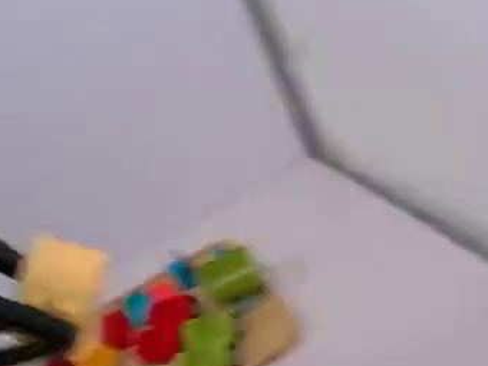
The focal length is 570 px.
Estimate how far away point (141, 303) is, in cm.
71.0
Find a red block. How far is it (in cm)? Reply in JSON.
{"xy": [116, 327], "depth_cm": 68.5}
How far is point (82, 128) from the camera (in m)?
0.78
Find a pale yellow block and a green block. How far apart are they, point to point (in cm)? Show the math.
Pale yellow block: at (62, 273), depth ≈ 25.1 cm
Green block: at (205, 359), depth ≈ 56.8 cm
Difference in the image plane ≈ 10.9 cm
Depth difference = 56.8 − 25.1 = 31.7 cm
Distance = √(difference in the image plane² + depth difference²) = √(10.9² + 31.7²) = 33.5 cm
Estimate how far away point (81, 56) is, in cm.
74.3
